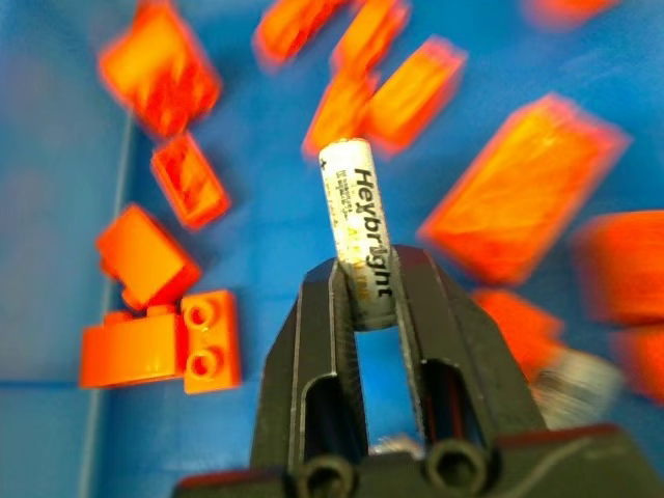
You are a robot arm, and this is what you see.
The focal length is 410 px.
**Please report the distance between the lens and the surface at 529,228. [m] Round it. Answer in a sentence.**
The estimated depth of the surface at 529,228 from the camera is 0.13 m.

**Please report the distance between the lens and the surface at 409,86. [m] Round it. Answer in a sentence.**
The estimated depth of the surface at 409,86 from the camera is 0.15 m.

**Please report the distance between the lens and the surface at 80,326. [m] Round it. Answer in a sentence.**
The estimated depth of the surface at 80,326 from the camera is 0.14 m.

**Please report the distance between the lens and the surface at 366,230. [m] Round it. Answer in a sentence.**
The estimated depth of the surface at 366,230 from the camera is 0.10 m.

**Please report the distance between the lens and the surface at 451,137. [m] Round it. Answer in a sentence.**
The estimated depth of the surface at 451,137 from the camera is 0.15 m.

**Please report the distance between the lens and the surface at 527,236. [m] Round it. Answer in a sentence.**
The estimated depth of the surface at 527,236 from the camera is 0.12 m.

